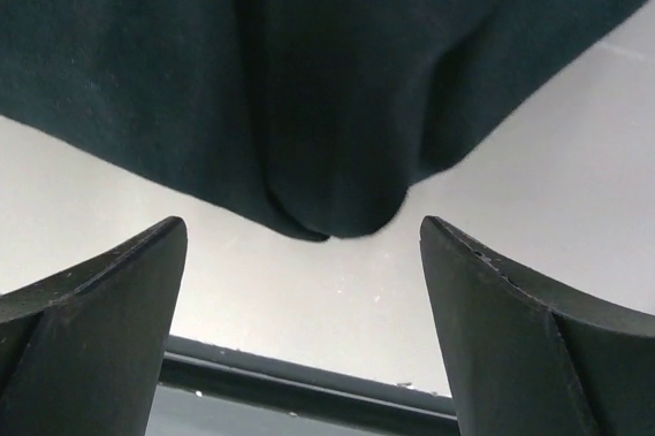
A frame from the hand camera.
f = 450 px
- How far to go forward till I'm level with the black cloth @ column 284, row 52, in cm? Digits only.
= 1.1
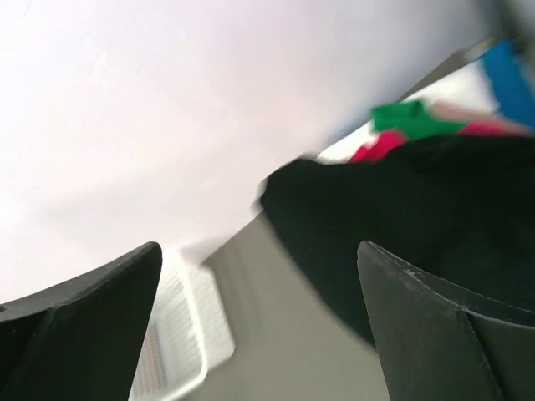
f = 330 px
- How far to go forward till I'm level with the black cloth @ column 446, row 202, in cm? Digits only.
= 7.4
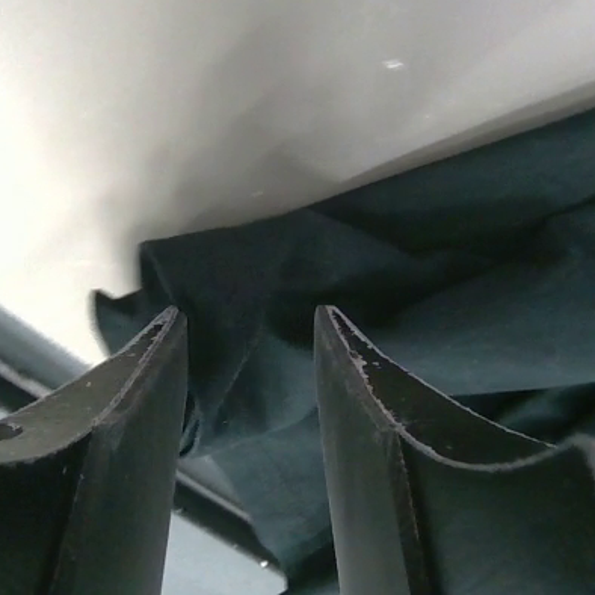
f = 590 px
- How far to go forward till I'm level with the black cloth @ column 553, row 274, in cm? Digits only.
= 1.5
